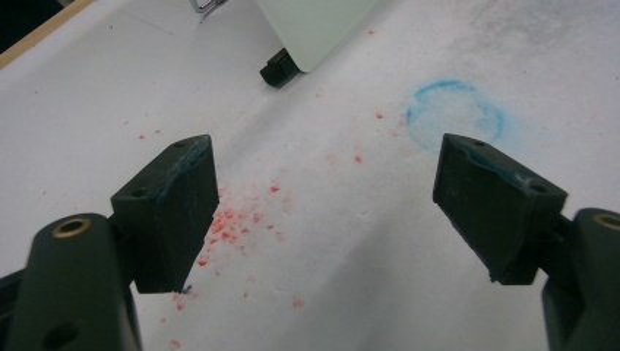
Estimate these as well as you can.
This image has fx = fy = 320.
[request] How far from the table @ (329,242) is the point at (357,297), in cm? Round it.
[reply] ~3 centimetres
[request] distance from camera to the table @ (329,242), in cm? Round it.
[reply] ~14 centimetres
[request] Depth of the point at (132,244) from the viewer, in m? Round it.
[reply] ~0.07 metres
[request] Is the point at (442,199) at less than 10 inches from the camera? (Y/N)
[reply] Y
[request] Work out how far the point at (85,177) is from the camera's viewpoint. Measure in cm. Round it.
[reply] ~20 centimetres
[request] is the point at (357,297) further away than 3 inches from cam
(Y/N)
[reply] Y
